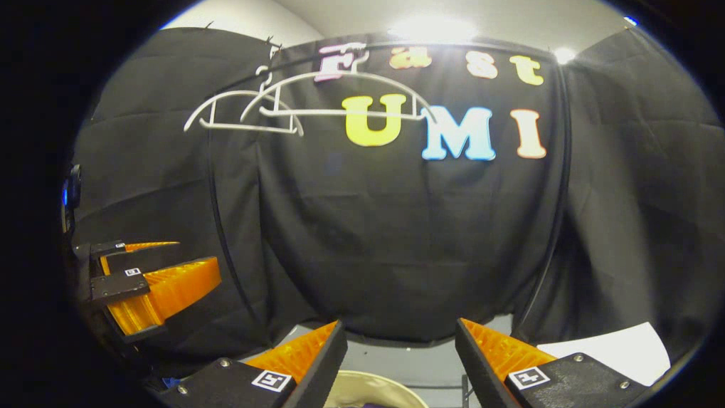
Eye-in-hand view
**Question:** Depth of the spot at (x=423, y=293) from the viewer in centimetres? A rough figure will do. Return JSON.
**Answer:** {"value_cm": 110}

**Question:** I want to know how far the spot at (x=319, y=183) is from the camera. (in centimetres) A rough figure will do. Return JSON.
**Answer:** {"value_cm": 114}

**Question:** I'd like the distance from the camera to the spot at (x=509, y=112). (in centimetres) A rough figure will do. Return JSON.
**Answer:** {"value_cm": 89}

